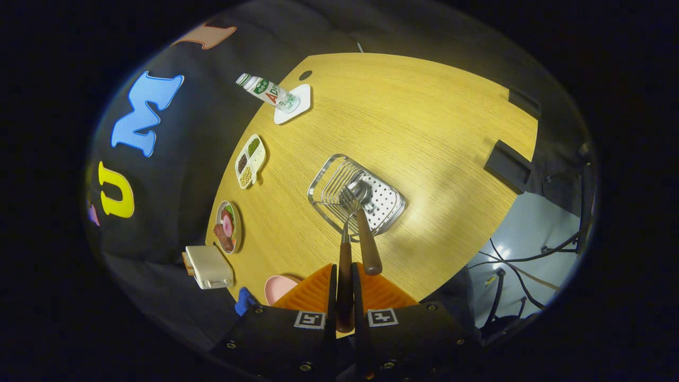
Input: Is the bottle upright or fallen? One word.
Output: Upright
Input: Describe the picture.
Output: A gripper with orange fingers reaches over a wooden table holding a metal rack with utensils, a bottle on a white base, and several dishes.
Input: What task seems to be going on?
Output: Handling kitchen utensils at a metal rack
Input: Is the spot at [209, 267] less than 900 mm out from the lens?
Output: Yep
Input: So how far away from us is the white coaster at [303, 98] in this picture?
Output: Approximately 412 mm
